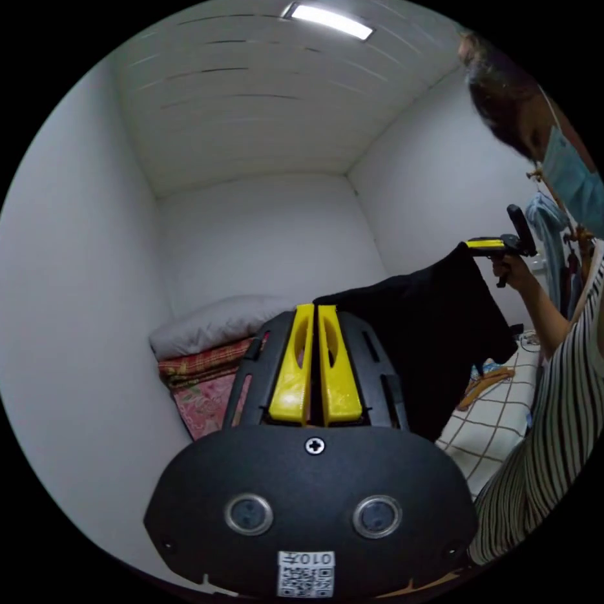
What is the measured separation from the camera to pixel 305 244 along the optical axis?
5.362ft

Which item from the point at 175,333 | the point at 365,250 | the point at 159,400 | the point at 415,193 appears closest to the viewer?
the point at 159,400

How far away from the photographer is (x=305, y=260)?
161.2cm

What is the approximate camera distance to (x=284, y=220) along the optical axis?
1.61m

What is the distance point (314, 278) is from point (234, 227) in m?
0.86

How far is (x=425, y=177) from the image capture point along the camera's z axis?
1061 mm

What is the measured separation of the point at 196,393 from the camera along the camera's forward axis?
0.90m

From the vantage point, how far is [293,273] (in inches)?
61.66

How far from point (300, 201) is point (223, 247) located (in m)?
0.88

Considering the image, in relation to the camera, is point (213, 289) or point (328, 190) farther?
point (328, 190)

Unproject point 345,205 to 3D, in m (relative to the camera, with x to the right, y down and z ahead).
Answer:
(0.483, -1.075, 1.827)

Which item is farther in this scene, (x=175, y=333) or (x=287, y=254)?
(x=287, y=254)

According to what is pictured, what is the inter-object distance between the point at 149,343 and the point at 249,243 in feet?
3.62

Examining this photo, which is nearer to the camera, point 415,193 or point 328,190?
point 415,193

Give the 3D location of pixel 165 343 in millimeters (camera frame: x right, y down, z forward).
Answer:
(-834, 244, 901)

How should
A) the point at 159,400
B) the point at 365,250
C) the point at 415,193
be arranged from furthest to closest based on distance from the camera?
1. the point at 365,250
2. the point at 415,193
3. the point at 159,400

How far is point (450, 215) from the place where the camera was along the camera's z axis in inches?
39.20

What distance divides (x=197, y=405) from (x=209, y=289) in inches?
34.59

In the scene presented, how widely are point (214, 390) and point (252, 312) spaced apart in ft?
1.77

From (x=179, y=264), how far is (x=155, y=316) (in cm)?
50.8

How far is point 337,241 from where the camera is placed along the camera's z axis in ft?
5.66

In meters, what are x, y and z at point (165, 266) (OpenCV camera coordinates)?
(-1.169, -0.310, 1.285)

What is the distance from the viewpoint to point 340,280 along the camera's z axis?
1.67 meters
